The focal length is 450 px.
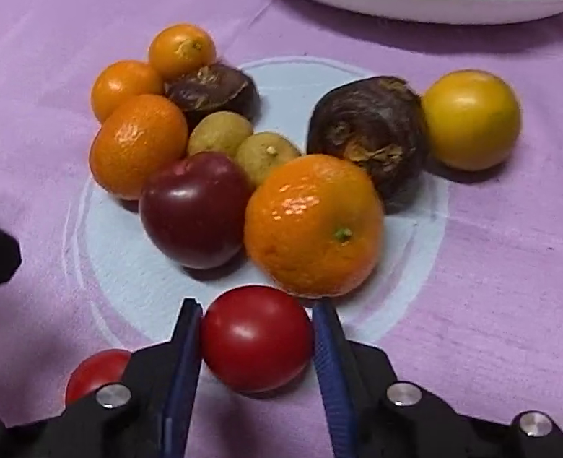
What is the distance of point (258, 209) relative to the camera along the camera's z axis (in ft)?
0.416

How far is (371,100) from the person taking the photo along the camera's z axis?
0.454 feet

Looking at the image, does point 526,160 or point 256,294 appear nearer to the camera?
point 256,294

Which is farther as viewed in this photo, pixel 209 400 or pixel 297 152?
pixel 297 152

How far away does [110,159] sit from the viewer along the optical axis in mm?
158

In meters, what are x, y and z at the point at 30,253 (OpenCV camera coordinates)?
(-0.110, 0.012, 0.174)

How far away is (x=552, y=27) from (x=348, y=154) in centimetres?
17.3

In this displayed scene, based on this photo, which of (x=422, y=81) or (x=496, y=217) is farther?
(x=422, y=81)

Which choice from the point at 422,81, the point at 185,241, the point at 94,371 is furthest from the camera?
the point at 422,81

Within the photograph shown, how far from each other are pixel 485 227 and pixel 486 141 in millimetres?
29

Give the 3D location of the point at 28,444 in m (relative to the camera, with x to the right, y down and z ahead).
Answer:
(-0.045, 0.040, 0.065)

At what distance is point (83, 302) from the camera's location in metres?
0.155

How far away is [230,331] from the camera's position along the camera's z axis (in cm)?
11.3

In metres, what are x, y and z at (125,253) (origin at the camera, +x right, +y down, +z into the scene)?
(-0.060, 0.010, 0.165)

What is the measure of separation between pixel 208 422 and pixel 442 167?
0.122m

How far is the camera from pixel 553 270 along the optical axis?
12.9 centimetres

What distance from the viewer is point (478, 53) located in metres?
0.197

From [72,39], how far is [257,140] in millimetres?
226

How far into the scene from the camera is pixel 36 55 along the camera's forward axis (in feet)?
0.937

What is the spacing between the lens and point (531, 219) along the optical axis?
0.463 ft

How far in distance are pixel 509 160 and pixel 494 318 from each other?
0.068 m

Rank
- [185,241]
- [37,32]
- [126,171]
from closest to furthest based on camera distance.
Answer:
[185,241] → [126,171] → [37,32]

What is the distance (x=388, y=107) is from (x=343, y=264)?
0.173 ft
